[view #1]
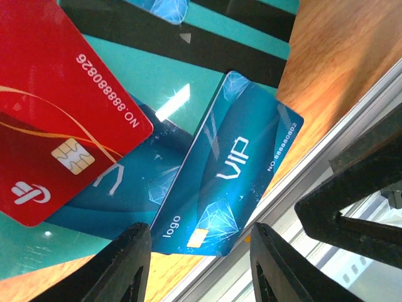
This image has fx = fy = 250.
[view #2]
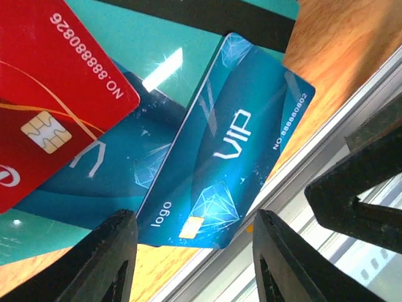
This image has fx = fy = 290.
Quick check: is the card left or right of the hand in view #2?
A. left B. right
A. left

